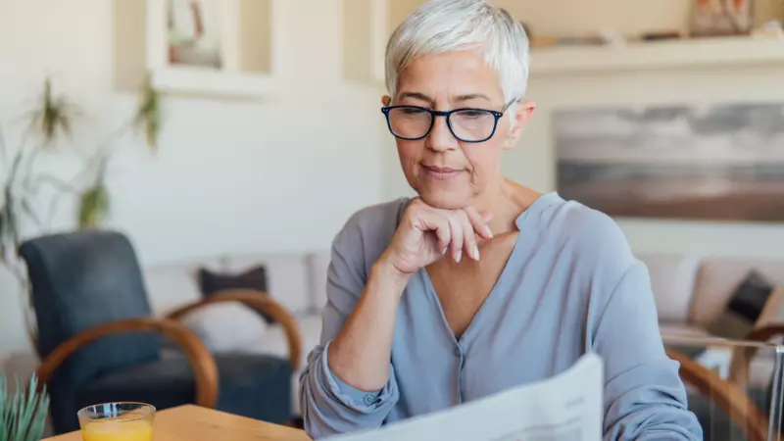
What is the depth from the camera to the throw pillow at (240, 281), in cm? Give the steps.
Edges: (199, 289), (267, 289)
Actual size across the line of sight ≈ 30.8 cm
Apparent size = 267 − 199 = 68 px
Focal length ≈ 980 px
Depth = focal length × actual size / apparent size = 980 × 30.8 / 68 = 443.9 cm
